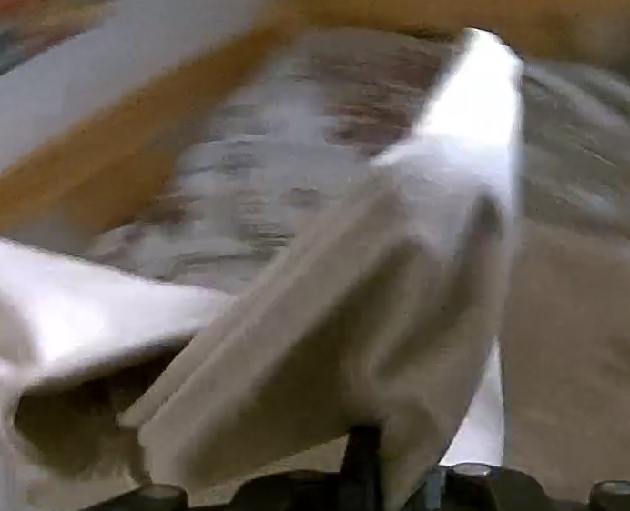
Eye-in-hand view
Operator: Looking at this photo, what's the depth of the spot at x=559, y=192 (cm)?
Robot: Approx. 46.0 cm
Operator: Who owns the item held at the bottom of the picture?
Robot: The photo cannot tell
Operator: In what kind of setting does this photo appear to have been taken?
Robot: Indoors, apparently at a bed
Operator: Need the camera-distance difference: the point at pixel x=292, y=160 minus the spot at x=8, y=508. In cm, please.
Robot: Approx. 13.4 cm
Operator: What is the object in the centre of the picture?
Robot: It is a piece of beige fabric, brightly lit towards its top.
